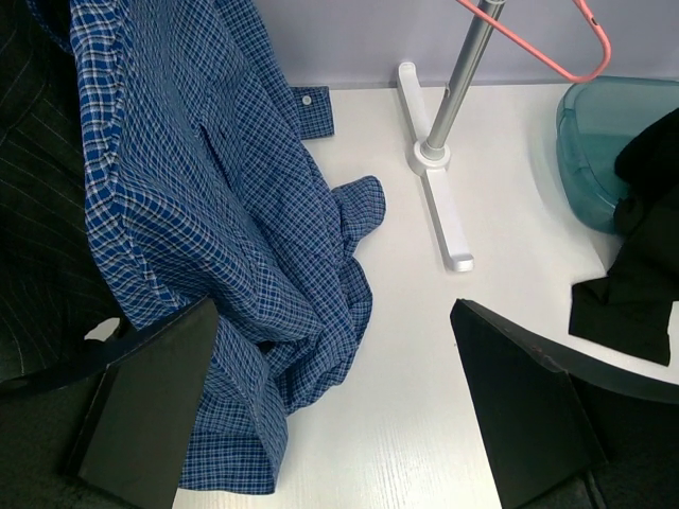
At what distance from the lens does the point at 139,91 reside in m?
0.189

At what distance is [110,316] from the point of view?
0.323 metres

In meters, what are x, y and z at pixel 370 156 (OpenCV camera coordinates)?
(0.044, -0.152, 0.618)

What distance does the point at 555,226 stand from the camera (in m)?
0.586

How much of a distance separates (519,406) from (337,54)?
0.655 meters

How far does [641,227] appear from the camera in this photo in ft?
1.602

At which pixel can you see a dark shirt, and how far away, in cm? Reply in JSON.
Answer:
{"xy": [42, 211], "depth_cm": 24.7}

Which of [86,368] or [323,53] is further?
[323,53]

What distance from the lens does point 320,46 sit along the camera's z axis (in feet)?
2.062

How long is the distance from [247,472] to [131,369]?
37.4cm

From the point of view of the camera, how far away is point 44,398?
0.206 feet

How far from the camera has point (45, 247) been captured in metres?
0.256

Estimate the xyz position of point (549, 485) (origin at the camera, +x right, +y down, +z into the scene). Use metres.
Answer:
(0.043, 0.047, 0.085)

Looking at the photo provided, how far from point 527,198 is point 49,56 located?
57.5cm

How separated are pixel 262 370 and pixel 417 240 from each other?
0.324 metres

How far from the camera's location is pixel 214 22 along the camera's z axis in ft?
1.147

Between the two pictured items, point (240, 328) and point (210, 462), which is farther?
point (210, 462)

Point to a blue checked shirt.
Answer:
[212,202]

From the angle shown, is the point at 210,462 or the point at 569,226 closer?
the point at 210,462
